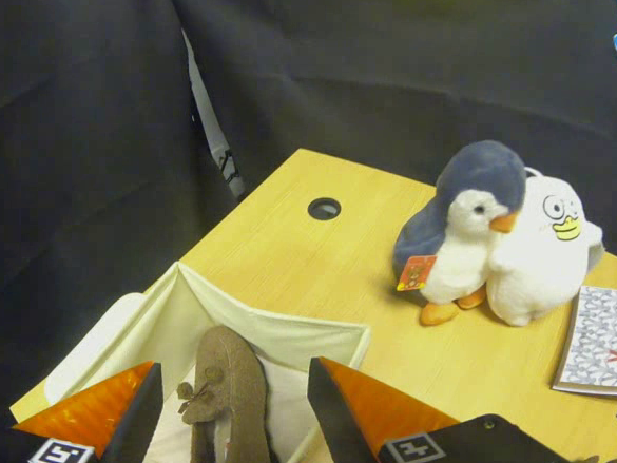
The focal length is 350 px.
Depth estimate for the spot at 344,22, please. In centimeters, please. 53.6cm.
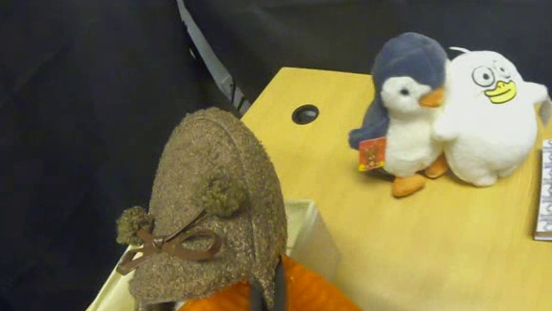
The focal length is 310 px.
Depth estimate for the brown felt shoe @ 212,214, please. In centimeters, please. 13.2cm.
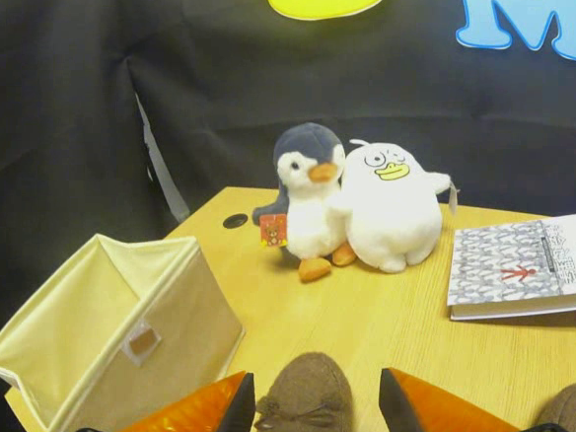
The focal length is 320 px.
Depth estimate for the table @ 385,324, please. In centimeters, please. 37.0cm.
